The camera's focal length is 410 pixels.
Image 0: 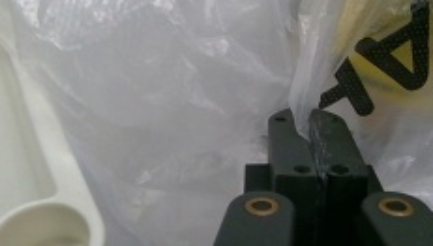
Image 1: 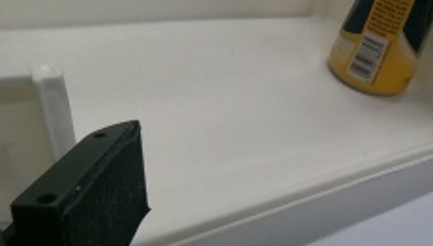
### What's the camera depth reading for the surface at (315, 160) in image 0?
8.7 centimeters

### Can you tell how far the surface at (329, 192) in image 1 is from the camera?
16.3 centimeters

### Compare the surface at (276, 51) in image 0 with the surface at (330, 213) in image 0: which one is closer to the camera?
the surface at (330, 213) in image 0

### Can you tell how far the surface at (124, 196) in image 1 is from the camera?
9.0 centimeters

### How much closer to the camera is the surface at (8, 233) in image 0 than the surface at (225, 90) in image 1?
18.1 centimeters

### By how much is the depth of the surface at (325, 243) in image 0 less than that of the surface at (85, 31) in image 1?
20.1 centimeters

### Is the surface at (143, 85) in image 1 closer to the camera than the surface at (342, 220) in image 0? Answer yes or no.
no

